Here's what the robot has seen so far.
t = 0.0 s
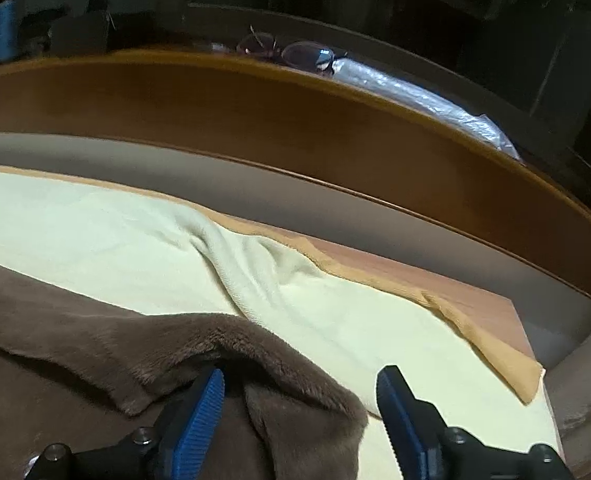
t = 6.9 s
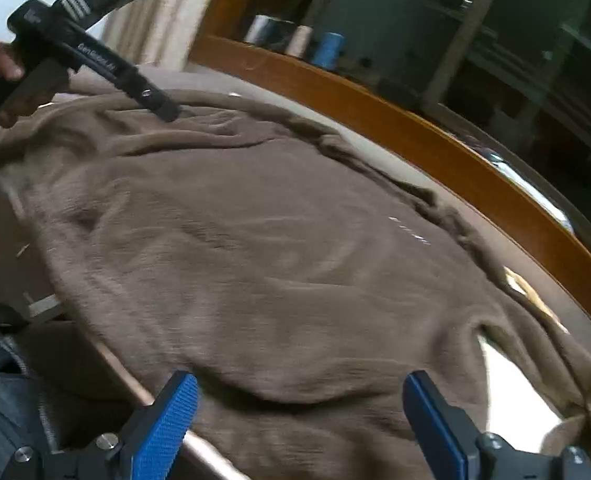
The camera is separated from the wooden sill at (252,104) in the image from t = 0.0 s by 31.9 centimeters.
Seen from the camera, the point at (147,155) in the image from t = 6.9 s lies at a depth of 32.5 centimeters.
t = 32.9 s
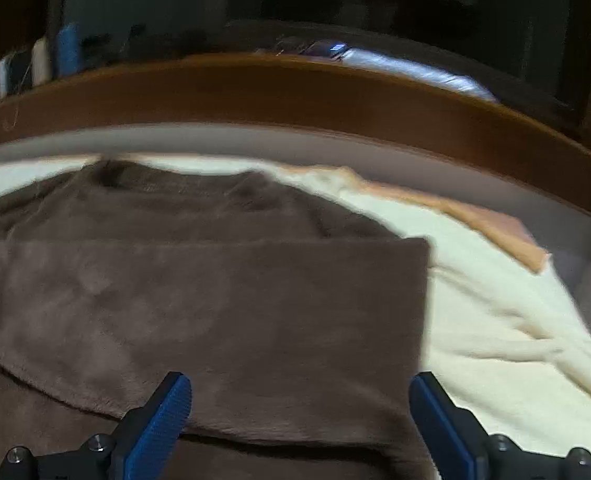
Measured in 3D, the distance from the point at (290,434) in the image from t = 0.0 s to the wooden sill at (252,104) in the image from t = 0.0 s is 30.4 centimeters.
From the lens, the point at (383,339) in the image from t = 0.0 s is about 26.6 centimeters away.
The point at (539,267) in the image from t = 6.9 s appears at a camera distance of 59.7 centimeters.
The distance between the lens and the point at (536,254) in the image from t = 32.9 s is 34.4 centimeters.
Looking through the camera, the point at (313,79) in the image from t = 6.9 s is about 81.7 centimeters away.
